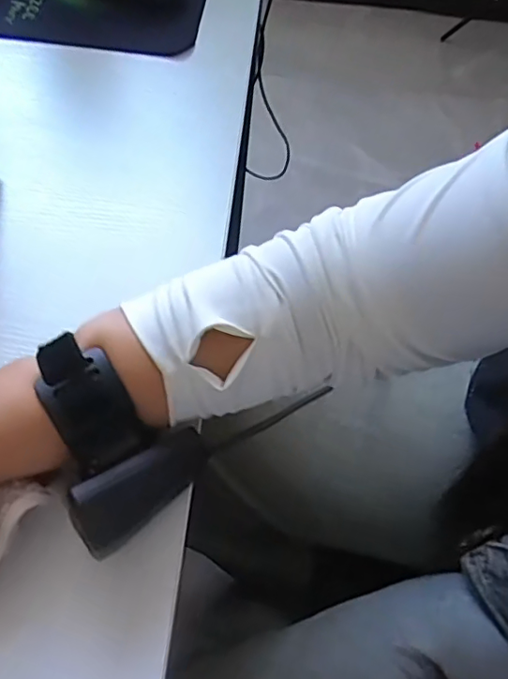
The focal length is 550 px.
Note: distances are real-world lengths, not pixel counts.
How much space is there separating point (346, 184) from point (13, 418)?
128.2 cm

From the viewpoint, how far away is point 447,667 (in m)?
0.404

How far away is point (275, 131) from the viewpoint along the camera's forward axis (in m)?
0.865

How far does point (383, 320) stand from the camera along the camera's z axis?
26.2 cm

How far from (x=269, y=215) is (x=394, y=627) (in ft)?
3.351

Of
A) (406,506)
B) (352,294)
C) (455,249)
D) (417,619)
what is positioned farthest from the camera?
(406,506)

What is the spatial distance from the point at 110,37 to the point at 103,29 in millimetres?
14

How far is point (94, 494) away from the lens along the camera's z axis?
253 mm

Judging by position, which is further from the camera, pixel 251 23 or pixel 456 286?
pixel 251 23

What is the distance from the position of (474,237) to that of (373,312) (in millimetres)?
55

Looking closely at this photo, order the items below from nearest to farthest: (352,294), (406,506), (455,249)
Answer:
(455,249) < (352,294) < (406,506)

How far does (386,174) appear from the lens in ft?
4.815

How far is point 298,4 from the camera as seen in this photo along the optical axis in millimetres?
2050

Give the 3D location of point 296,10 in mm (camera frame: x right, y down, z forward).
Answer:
(159, -1265, 2086)

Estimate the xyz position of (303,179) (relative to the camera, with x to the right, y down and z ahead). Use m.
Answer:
(0.120, -0.408, 1.394)

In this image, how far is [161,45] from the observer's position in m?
0.485

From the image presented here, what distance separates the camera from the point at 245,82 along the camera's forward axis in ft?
1.749

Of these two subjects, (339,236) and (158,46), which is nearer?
(339,236)

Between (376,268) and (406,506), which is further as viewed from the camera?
(406,506)

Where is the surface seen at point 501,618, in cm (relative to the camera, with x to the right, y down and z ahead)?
(17.5, 19.8, 41.9)

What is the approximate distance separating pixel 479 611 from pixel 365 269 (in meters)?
0.313

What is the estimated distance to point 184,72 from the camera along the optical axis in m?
0.501

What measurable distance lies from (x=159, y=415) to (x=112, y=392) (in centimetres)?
3.0
